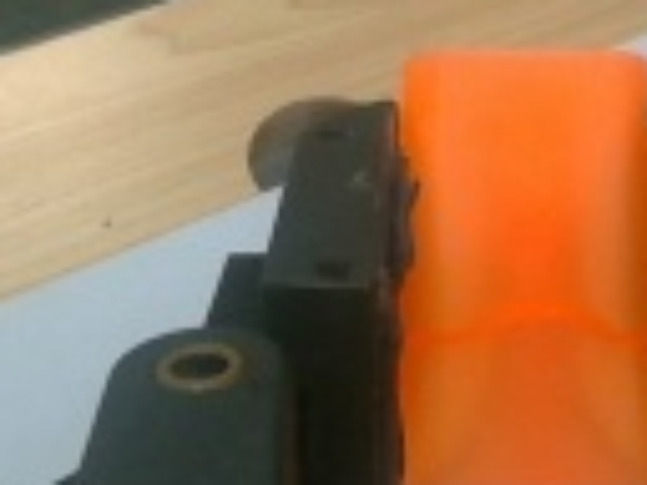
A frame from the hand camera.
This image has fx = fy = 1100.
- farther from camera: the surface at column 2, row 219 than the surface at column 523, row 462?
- Yes.
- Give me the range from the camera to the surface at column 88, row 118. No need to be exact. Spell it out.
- Three hundred twenty-nine millimetres.
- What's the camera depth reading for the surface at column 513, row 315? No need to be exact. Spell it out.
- Eighty-nine millimetres.
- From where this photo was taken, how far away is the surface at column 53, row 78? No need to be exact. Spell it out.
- Three hundred thirty-nine millimetres.
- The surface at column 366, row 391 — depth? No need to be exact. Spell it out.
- Seventy-seven millimetres.
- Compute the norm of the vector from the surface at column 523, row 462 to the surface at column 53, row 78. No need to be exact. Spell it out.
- Two hundred eighty-two millimetres.
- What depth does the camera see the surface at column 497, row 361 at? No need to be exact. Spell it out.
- Eighty-seven millimetres.
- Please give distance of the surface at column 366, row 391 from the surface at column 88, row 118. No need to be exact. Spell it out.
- Two hundred sixty-six millimetres.
